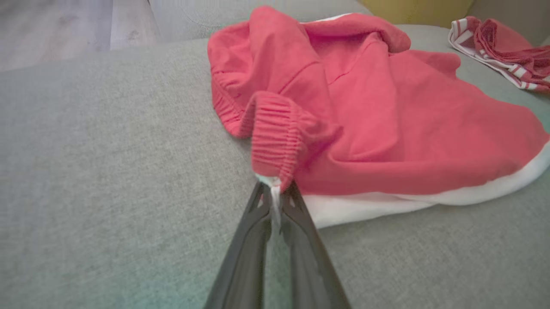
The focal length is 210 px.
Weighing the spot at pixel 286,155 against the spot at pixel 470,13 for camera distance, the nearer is the spot at pixel 286,155.
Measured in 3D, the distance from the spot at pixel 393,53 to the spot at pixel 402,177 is 18.2 cm.
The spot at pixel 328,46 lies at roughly 20.5 cm from the camera.
